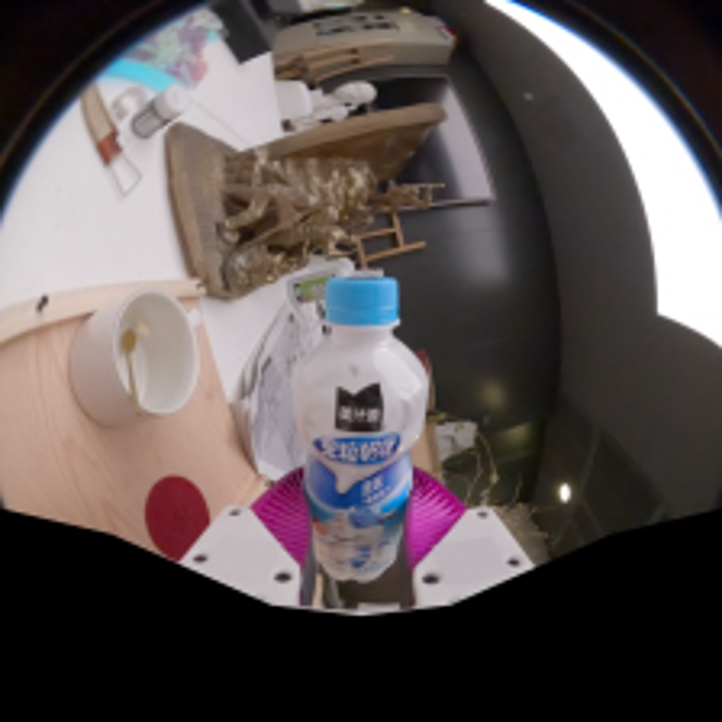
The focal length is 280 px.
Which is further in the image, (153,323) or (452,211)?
(452,211)

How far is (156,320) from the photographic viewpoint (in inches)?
6.64

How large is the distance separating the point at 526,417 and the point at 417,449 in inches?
100.07

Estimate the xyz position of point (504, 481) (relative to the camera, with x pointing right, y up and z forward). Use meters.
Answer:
(1.923, -1.663, 3.211)

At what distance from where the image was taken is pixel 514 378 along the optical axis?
252.7cm

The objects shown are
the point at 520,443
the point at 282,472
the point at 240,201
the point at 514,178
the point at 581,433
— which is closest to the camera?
the point at 240,201

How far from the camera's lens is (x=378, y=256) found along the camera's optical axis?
7.107 feet

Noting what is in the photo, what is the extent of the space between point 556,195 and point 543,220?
1.106ft

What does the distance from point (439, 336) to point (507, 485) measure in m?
2.488

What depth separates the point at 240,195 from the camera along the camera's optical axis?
1.058 feet

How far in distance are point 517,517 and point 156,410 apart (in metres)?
4.636

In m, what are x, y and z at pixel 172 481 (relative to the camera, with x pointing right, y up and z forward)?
(-0.178, -0.115, 0.199)

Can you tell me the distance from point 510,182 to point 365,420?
9.228 ft

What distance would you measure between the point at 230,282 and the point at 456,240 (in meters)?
2.258

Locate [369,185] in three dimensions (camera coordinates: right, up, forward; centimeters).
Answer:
(1.2, 33.0, 46.0)

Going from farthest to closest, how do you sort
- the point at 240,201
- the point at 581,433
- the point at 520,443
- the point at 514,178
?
1. the point at 520,443
2. the point at 581,433
3. the point at 514,178
4. the point at 240,201

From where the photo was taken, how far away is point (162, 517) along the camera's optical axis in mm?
168

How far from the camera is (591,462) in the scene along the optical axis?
1863 mm

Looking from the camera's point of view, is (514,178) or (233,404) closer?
(233,404)

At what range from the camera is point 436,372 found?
2518 mm

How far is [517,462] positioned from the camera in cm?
309.0

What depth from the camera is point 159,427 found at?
0.672ft

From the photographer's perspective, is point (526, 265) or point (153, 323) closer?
point (153, 323)
